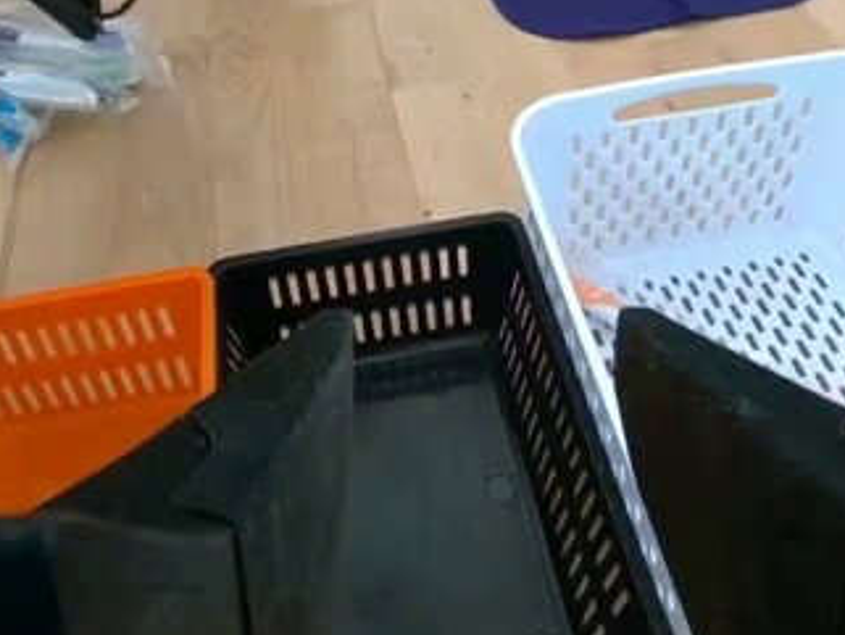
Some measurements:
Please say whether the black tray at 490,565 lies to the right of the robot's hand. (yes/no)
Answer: Yes.
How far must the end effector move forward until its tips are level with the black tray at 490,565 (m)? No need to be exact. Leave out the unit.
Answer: 0.11
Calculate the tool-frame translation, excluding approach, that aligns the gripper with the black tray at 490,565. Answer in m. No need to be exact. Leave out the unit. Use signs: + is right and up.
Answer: 0.02, -0.15
